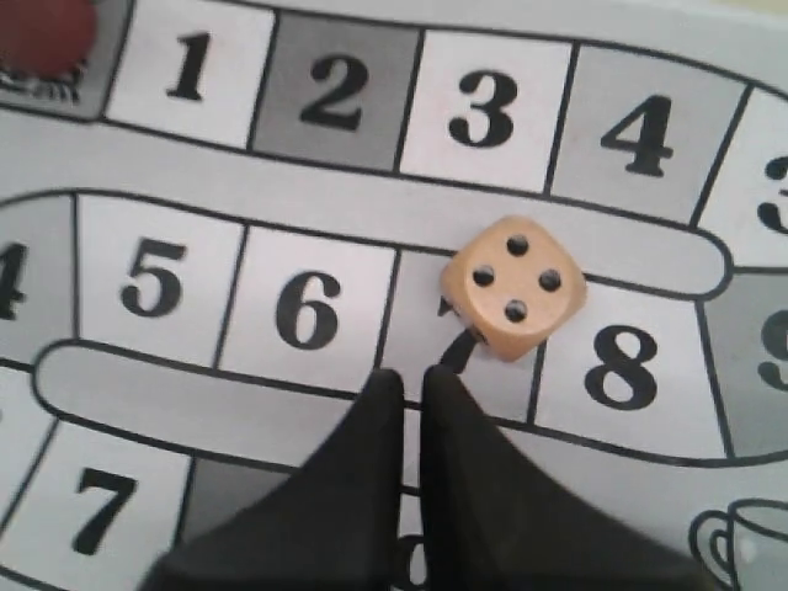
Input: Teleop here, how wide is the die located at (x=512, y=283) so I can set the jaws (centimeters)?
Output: Something like 3.0 cm.
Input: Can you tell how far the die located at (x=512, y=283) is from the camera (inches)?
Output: That's 5.9 in.
